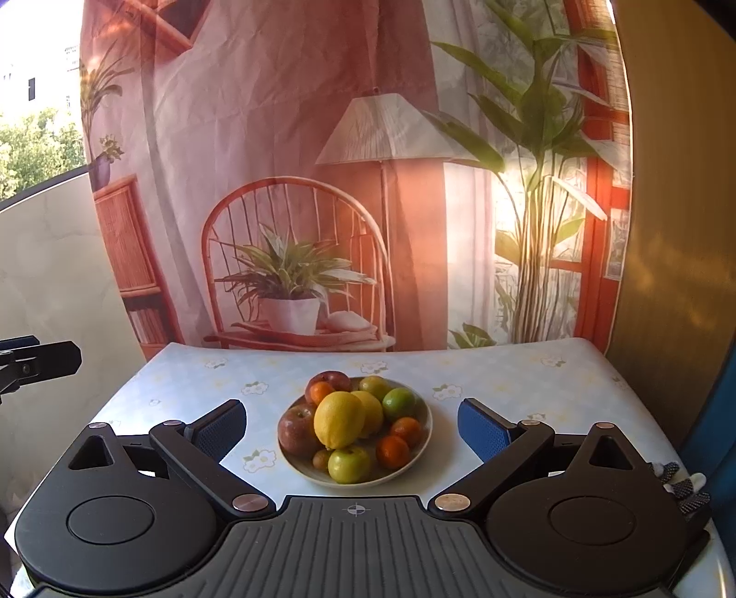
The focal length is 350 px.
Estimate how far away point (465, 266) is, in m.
0.634
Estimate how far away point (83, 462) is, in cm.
6.3
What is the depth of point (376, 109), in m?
0.515
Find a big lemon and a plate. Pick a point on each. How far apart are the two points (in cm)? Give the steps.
Big lemon: at (341, 414), depth ≈ 35.3 cm
Plate: at (379, 474), depth ≈ 36.2 cm
Offset across the image ≈ 8.7 cm
Depth offset = 36.2 − 35.3 = 0.9 cm
Distance = √(offset across the image² + depth offset²) = √(8.7² + 0.9²) = 8.7 cm
